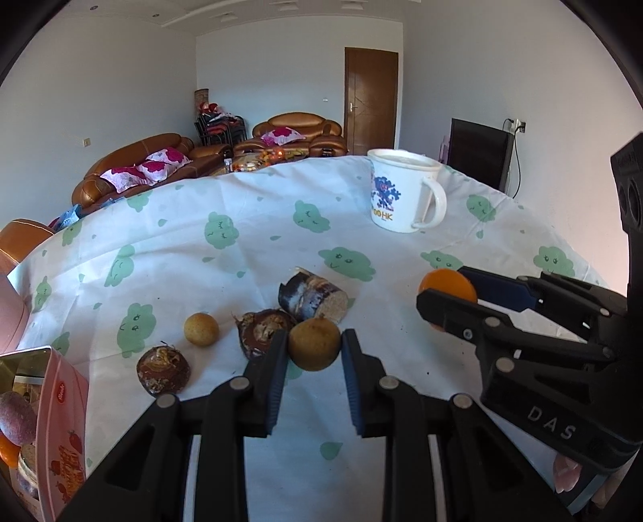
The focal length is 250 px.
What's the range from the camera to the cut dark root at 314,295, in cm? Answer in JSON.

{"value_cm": 16.6}

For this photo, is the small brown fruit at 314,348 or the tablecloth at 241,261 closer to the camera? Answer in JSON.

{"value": "small brown fruit"}

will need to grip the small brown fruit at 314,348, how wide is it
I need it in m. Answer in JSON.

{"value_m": 0.024}

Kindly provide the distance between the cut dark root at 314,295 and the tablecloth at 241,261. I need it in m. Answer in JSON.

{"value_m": 0.114}

